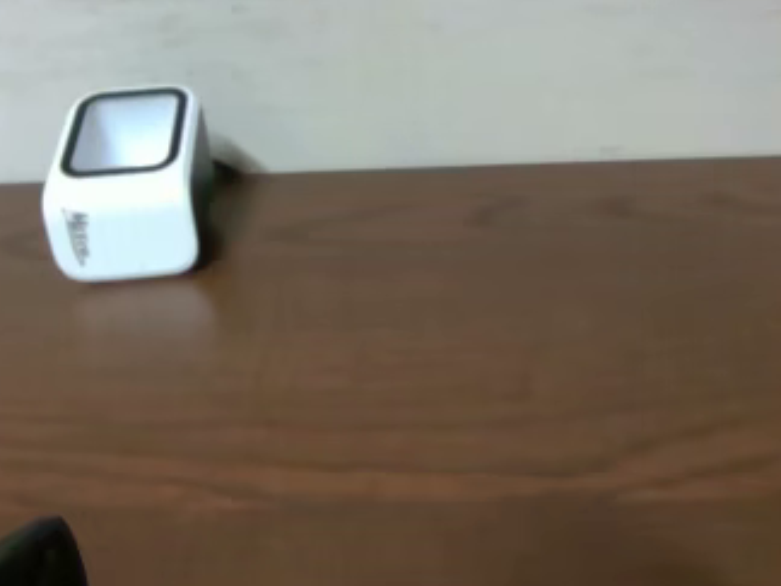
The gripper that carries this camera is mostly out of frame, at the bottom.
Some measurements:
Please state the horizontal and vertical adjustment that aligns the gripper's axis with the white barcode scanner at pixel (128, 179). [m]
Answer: left: 0.196 m / down: 0.063 m
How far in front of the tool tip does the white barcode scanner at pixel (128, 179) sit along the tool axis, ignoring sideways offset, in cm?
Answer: 37.3 cm
